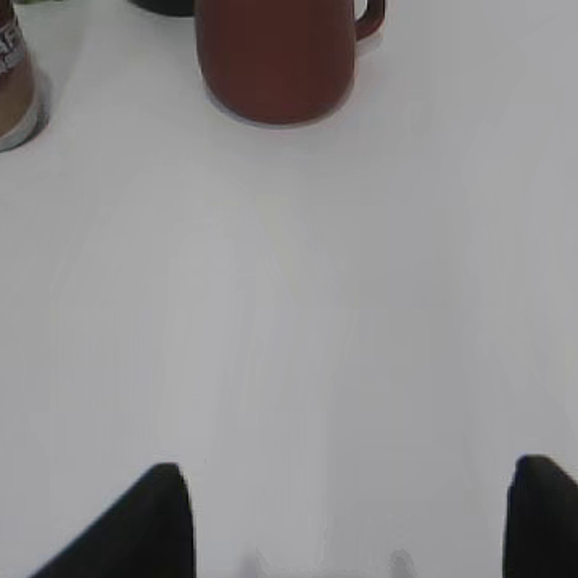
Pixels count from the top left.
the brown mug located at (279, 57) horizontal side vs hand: left
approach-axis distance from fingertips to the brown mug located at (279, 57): 27.8 cm
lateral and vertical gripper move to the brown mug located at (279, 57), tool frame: left: 2.8 cm; up: 4.9 cm
